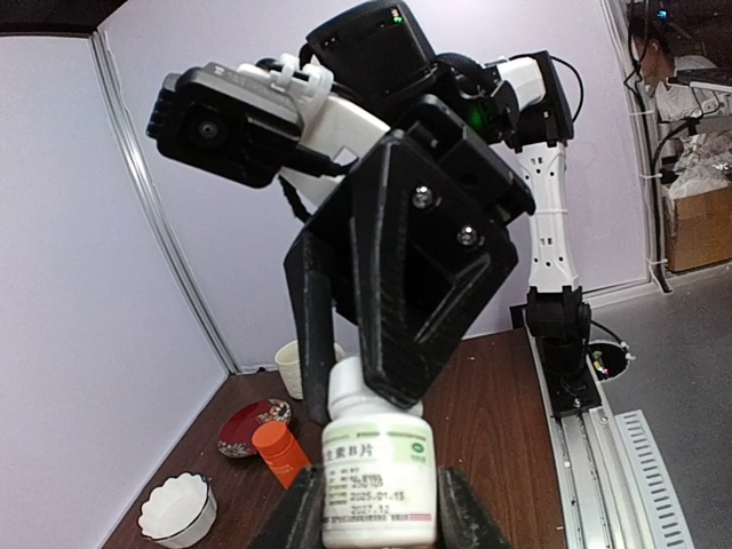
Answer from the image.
Q1. Is the spot at pixel (x=336, y=278) or the white bottle seen at (x=378, y=469) the nearer one?
A1. The white bottle seen at (x=378, y=469)

Q2. Estimate how far from the lens the spot at pixel (x=627, y=177) is. Roughly is fine.
A2. About 23in

Q3. If I drew a straight line from the spot at pixel (x=164, y=502) to the white bottle seen at (x=378, y=469), how long would it be? Roughly is fine.
A3. About 24in

Q4. Measure the spot at pixel (x=627, y=177) to the spot at pixel (x=526, y=427), straight line. Roughly is fine.
A4. About 19in

